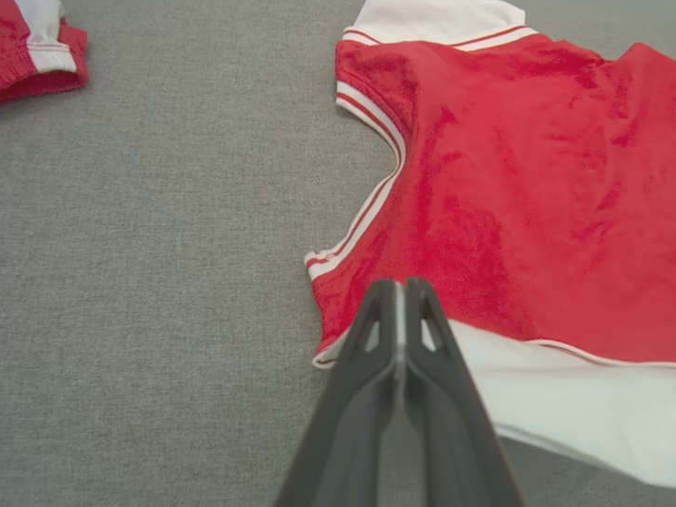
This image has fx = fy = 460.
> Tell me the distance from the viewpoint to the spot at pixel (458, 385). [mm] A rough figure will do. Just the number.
76
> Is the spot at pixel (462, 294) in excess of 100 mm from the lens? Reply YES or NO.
YES
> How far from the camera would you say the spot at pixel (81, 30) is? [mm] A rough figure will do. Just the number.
324
